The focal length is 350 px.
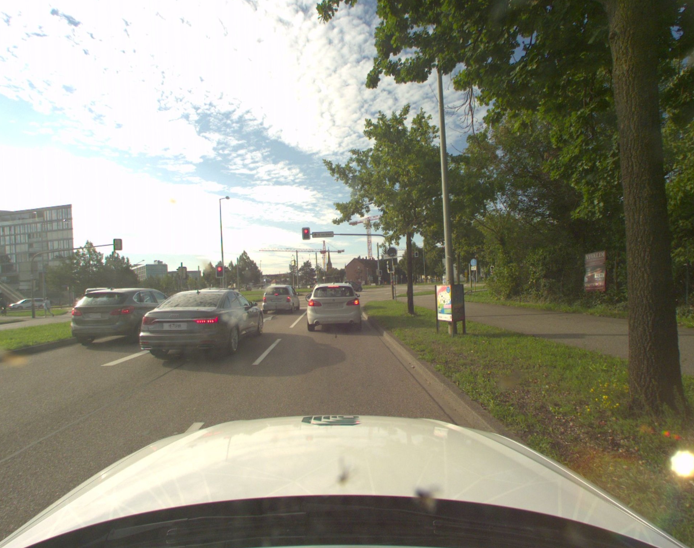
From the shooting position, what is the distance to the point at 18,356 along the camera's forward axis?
308 inches

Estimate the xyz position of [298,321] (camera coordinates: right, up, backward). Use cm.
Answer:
(-209, -198, -1455)

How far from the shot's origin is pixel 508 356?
603 cm

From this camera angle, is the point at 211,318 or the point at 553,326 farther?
the point at 553,326

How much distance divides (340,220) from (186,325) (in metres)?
9.14

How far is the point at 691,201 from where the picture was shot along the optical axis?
8.11 meters

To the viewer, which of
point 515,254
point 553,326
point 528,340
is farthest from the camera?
point 515,254

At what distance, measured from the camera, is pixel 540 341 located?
22.7ft

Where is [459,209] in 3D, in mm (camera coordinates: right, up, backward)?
(3933, 2251, -12693)

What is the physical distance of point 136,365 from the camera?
663cm

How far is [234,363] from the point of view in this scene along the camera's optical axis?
6.74 metres

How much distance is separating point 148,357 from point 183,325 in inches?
36.0

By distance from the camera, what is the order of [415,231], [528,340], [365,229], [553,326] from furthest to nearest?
[415,231]
[365,229]
[553,326]
[528,340]

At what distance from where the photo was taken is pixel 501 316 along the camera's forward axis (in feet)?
39.0

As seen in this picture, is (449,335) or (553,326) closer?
(449,335)

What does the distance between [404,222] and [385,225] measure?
1.03m

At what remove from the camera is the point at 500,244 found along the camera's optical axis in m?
16.4

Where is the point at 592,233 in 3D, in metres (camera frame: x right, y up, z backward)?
(8.41, 1.38, -12.67)

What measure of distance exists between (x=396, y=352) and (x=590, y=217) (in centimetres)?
1030

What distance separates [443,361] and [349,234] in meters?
23.6

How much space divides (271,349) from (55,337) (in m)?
6.66

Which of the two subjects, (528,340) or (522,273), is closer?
(528,340)

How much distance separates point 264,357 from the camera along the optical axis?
24.1ft
